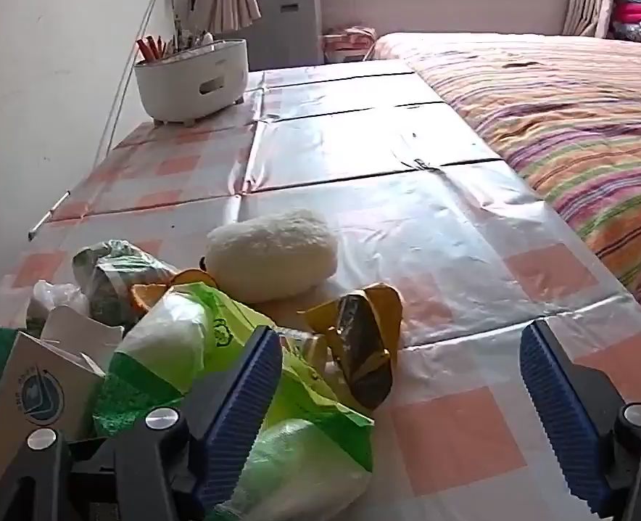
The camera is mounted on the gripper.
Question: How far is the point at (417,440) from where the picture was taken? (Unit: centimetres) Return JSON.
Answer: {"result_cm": 21.0}

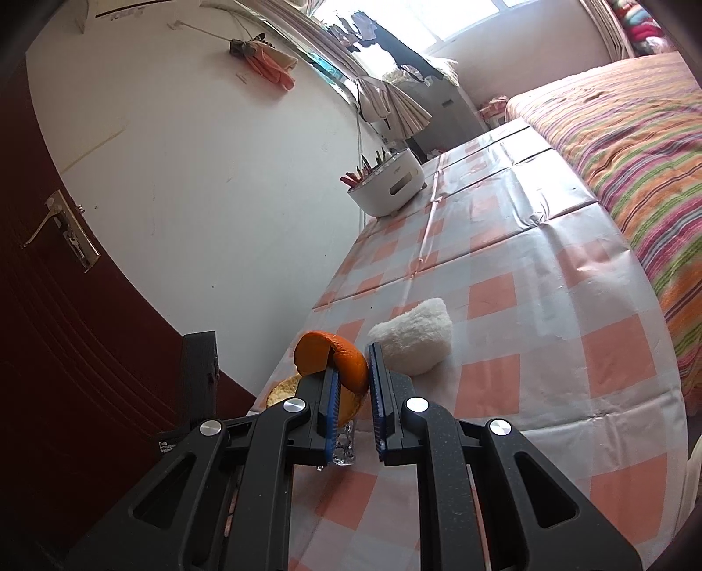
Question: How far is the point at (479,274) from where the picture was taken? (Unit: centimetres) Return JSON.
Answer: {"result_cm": 30.6}

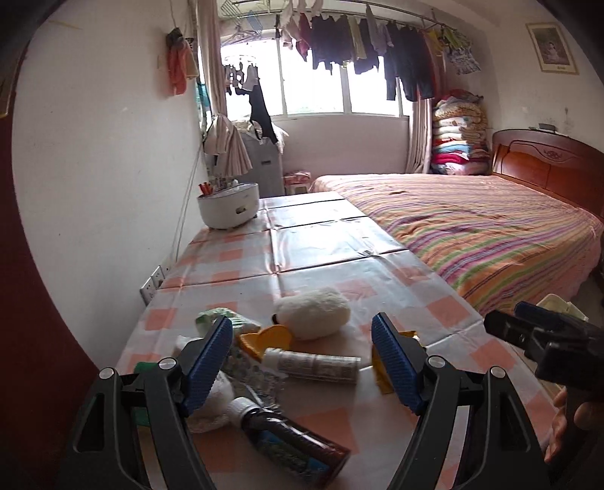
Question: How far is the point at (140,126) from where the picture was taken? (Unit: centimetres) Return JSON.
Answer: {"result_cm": 63.1}

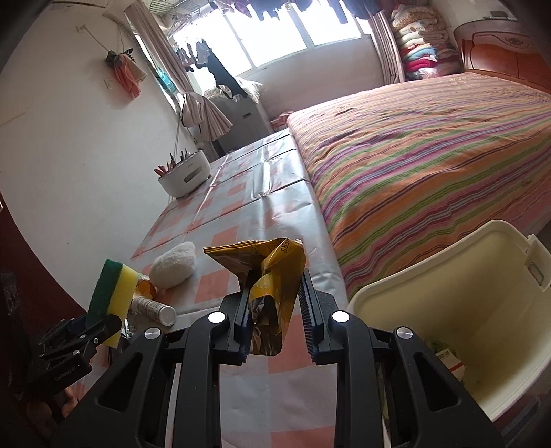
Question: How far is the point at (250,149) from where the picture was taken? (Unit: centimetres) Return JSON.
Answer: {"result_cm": 91.3}

